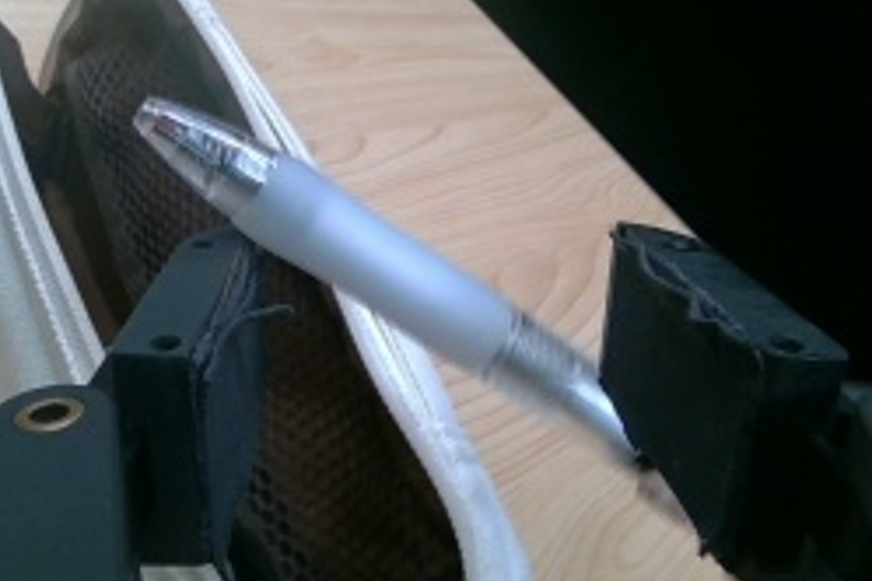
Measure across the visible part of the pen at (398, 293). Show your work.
Actual size ~ 1.2 cm
Edge pixels: (382, 318), (427, 251)
Size in the image = sqrt((427 - 382)**2 + (318 - 251)**2) = 81 px
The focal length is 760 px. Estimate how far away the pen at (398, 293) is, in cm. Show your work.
Depth = focal length * actual size / size in the image = 760 * 1.2 / 81 = 11.3 cm
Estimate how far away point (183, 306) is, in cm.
8.3
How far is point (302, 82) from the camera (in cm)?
40.0
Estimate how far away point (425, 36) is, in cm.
50.1
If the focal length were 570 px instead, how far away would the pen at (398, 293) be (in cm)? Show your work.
Depth = focal length * actual size / size in the image = 570 * 1.2 / 81 = 8.4 cm
